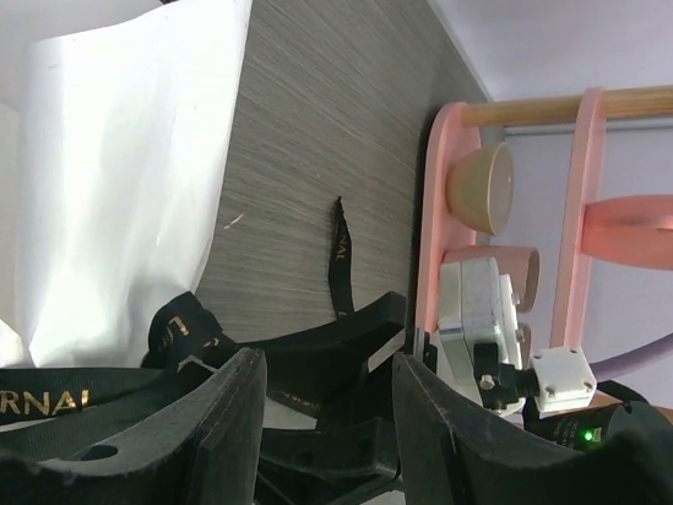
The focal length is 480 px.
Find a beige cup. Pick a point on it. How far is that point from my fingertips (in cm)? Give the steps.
Where the fingertips would meet: at (327, 355), depth ≈ 14.9 cm
Beige cup: at (479, 186), depth ≈ 56.8 cm
Ahead = object depth - fingertip depth = 56.8 - 14.9 = 41.9 cm
Right of the fingertips ≈ 17.1 cm
Down from the fingertips ≈ -14.8 cm
Total distance = sqrt(ahead^2 + right^2 + down^2) = sqrt(41.9^2 + 17.1^2 + (-14.8)^2) = 47.6 cm
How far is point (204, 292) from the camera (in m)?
0.334
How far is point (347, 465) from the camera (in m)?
0.197
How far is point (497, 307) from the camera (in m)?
0.179
